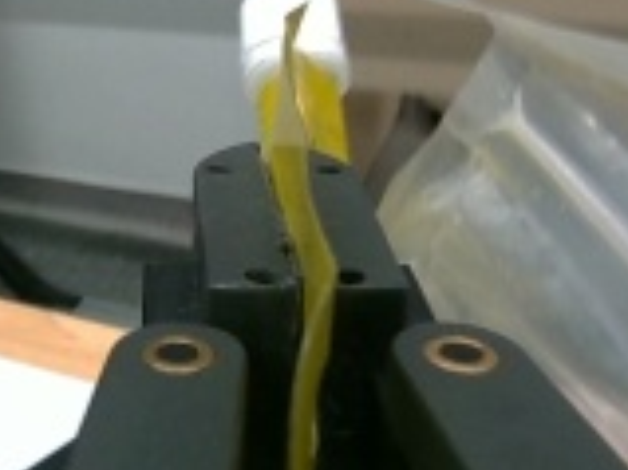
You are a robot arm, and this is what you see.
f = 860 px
### which one closer to camera, the point at (238, 219) or the point at (49, 61)?
A: the point at (238, 219)
B: the point at (49, 61)
A

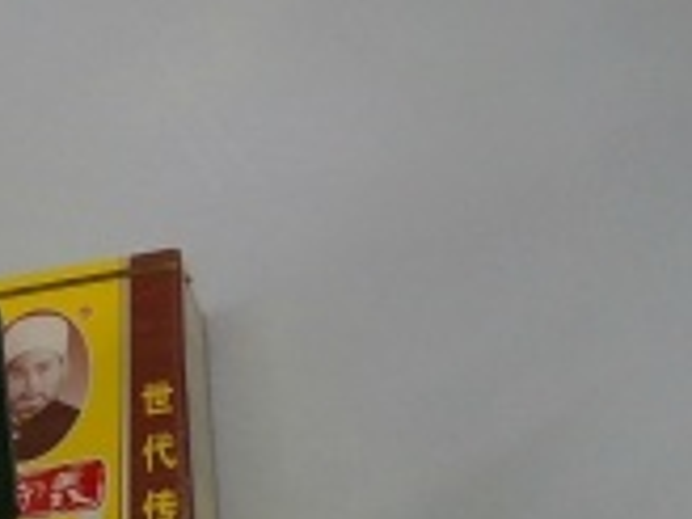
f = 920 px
### which one closer to camera, the point at (124, 263) or the point at (289, 10)?
A: the point at (124, 263)
B: the point at (289, 10)
A

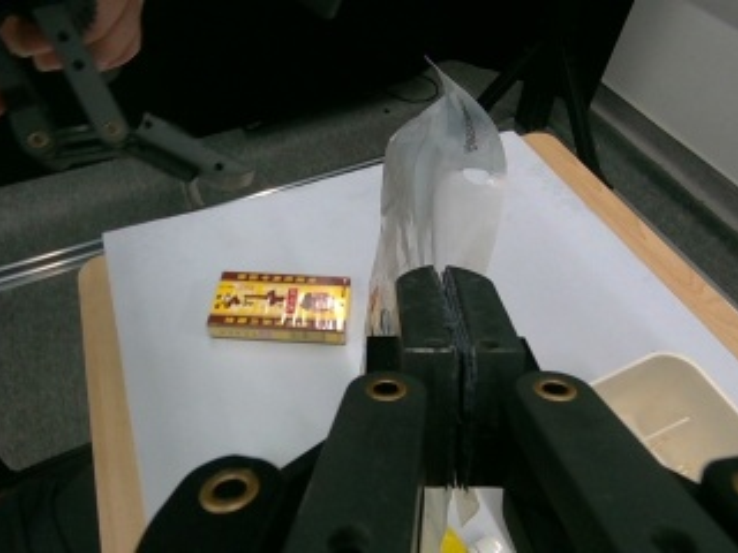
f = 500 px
### which one closer to camera, the point at (379, 376) or the bag near (439, 197)?
A: the point at (379, 376)
B: the bag near (439, 197)
A

